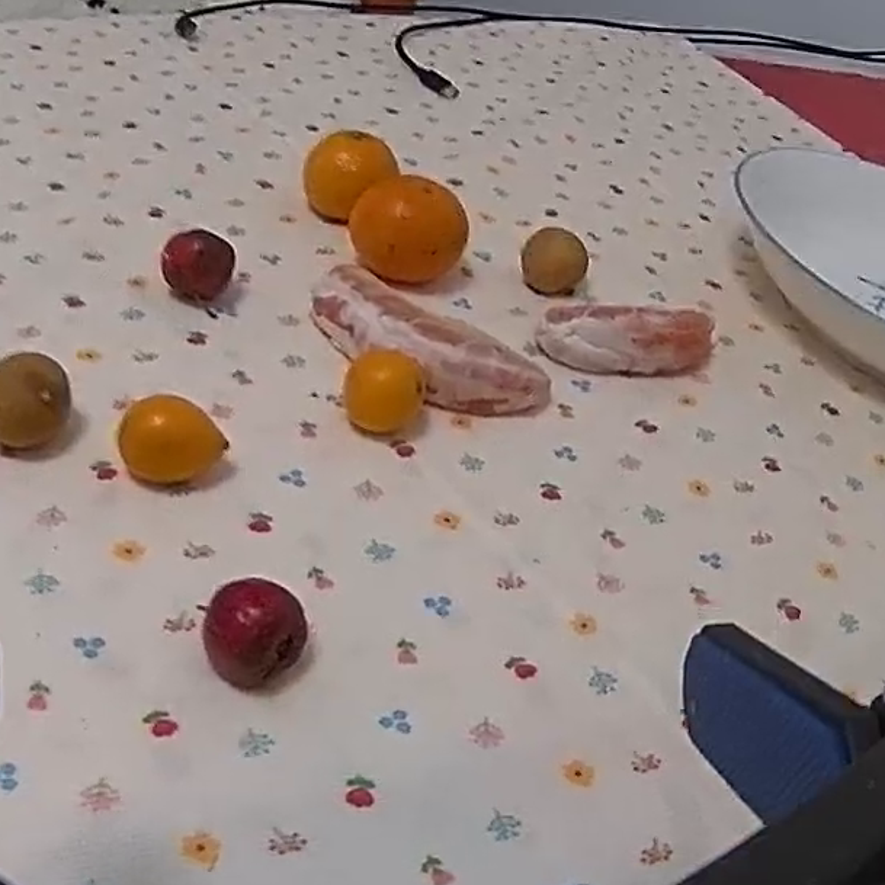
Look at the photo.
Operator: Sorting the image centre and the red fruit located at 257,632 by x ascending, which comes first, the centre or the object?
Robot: the object
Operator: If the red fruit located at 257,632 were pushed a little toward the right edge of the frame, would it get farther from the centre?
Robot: no
